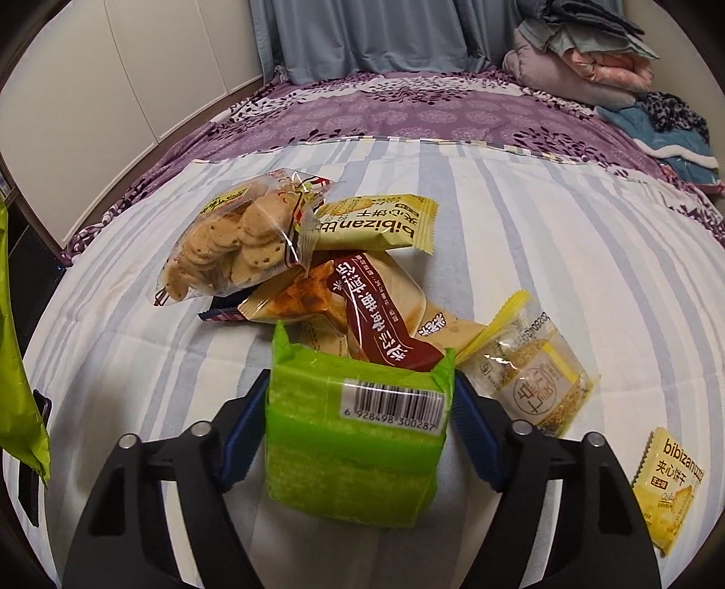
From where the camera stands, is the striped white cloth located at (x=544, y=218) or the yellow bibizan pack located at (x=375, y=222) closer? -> The yellow bibizan pack.
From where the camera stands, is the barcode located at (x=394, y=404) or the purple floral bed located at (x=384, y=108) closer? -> The barcode.
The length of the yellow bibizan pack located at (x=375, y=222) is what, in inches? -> About 2.2 inches.
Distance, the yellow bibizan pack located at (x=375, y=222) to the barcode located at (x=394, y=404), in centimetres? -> About 8.0 centimetres.
